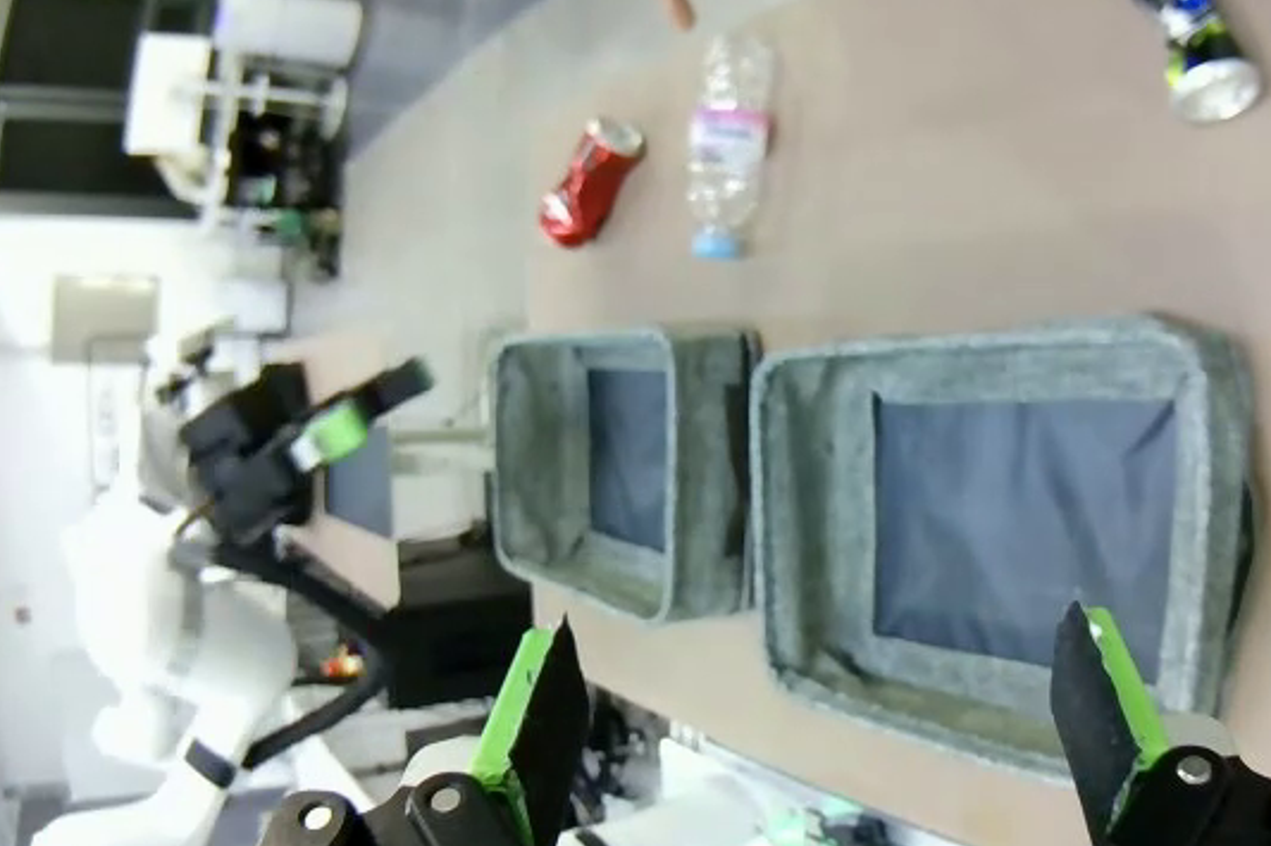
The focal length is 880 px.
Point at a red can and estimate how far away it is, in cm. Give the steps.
Location: (587, 182)
Opposite edges: (555, 241), (625, 124)
Span in pixels = sqrt((625 - 555)^2 + (241 - 124)^2) = 136 px
True span ≈ 12.9 cm
Depth = focal length * true span / span in pixels = 880 * 12.9 / 136 = 83.5 cm
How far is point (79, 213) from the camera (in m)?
4.746
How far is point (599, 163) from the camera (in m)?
0.755
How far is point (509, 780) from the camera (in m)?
0.107
